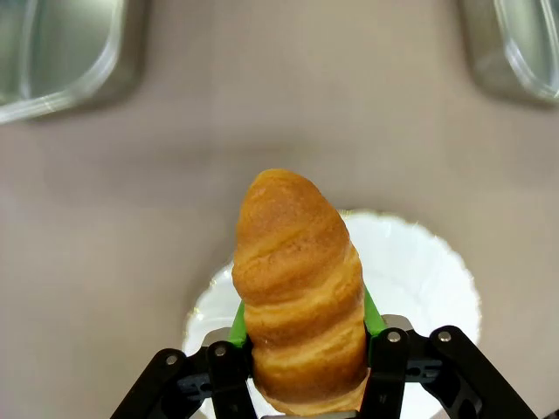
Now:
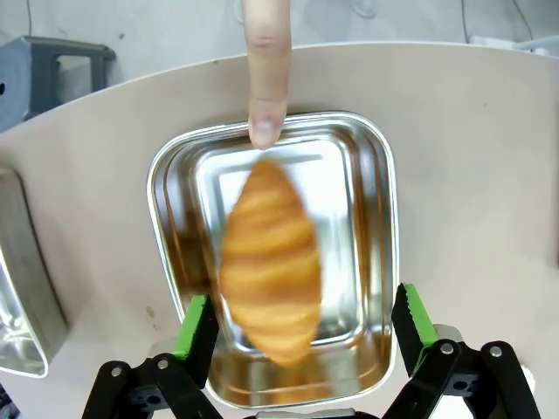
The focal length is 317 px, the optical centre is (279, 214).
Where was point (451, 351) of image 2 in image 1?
on the gripper
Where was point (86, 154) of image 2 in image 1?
out of view
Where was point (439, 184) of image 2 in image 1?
out of view
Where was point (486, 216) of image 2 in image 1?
out of view
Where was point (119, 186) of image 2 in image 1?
out of view
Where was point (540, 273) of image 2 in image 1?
[434, 72]
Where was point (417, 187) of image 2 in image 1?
out of view
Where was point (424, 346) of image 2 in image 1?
on the gripper
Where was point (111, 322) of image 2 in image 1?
out of view
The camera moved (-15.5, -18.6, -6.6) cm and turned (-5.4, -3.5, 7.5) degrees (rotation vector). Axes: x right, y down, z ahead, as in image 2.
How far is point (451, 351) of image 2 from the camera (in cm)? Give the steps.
Match in image 1: it moves with the camera, so can't triangulate
Depth ≈ 8.9 cm
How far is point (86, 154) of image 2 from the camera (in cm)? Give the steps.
Match in image 1: out of view, so can't triangulate
Depth ≈ 19.8 cm
